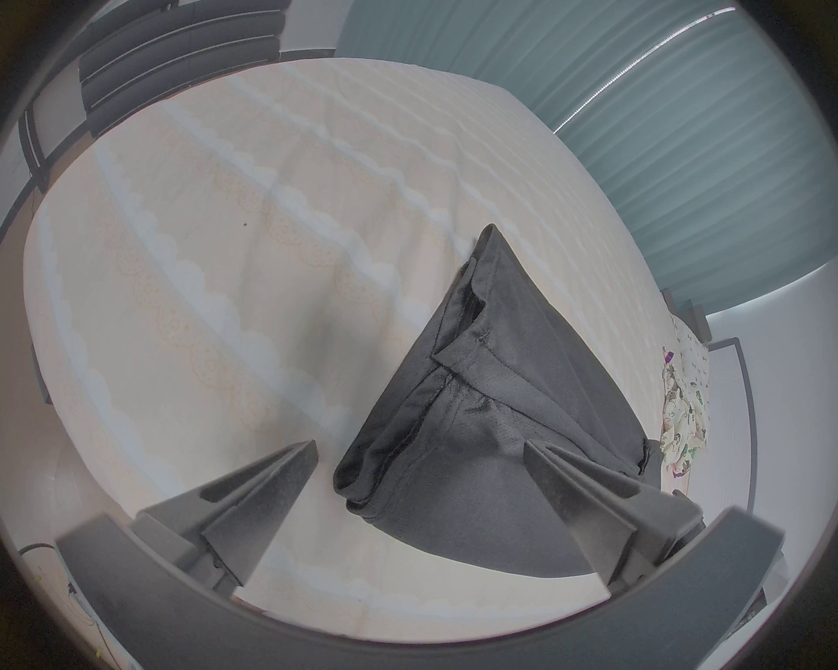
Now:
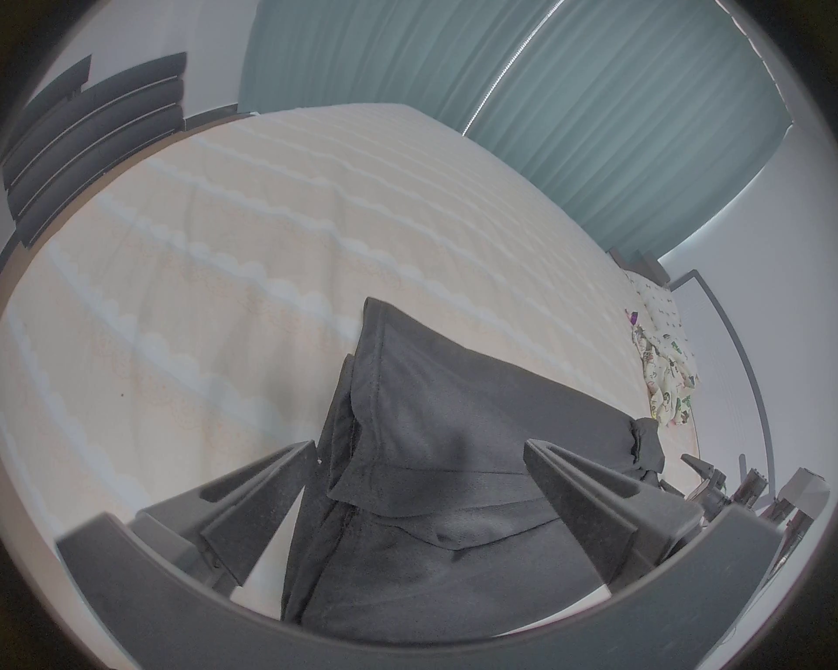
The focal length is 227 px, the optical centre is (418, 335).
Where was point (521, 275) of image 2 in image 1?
[589, 269]
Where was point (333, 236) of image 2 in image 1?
[455, 175]
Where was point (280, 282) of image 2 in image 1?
[414, 192]
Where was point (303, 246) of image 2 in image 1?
[432, 174]
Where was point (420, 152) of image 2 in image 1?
[520, 137]
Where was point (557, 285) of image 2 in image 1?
[614, 292]
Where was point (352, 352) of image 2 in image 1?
[465, 264]
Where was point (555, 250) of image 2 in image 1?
[618, 264]
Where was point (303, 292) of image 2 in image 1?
[432, 206]
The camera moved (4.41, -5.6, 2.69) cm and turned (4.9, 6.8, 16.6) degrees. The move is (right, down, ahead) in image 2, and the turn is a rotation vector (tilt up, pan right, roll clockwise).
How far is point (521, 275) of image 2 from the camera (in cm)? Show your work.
In image 1: (589, 269)
Lens distortion: too large to triangulate
Depth by eye ≈ 31.2 cm
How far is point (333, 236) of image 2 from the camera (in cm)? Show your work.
In image 1: (455, 175)
Lens distortion: too large to triangulate
Depth by eye ≈ 18.7 cm
